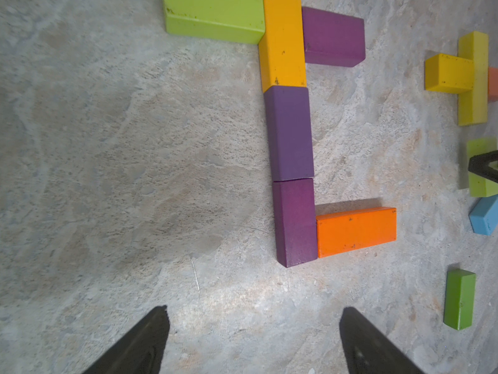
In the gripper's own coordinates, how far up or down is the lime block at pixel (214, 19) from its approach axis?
Shift 4.6 inches up.
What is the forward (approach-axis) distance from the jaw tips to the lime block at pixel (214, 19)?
About 3.5 inches.
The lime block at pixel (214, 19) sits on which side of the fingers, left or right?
It's left for the lime block at pixel (214, 19).
